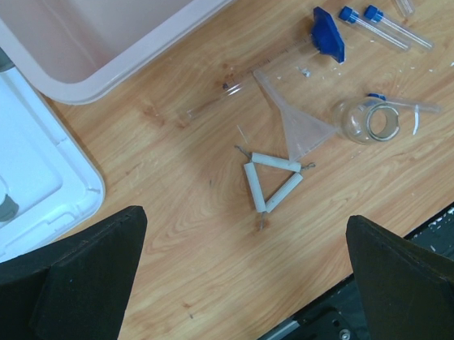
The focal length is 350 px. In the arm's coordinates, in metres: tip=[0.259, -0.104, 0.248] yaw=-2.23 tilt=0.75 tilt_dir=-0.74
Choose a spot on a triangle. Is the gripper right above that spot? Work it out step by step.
Triangle: at (271, 182)
Going straight down, the gripper lands at: (231, 161)
Gap right in the picture ≈ 0.045 m
Gap up in the picture ≈ -0.022 m
Picture right, in the arm's axes = (cos(yaw), sin(yaw)) = (cos(-2.23), sin(-2.23)) = (-0.612, -0.790)
Picture up, in the arm's axes = (-sin(yaw), cos(yaw)) = (0.790, -0.612)
Move = gap right × picture right + gap up × picture up = 0.045 × (-0.612, -0.790) + (-0.022) × (0.790, -0.612) = (-0.045, -0.022) m
New position = tip + move = (0.259, -0.104) + (-0.045, -0.022) = (0.214, -0.126) m
Length of the move = √((-0.045)² + (-0.022)²) = 0.050 m
Lined up (within 0.02 m)? 0.050 ≥ 0.02, so no
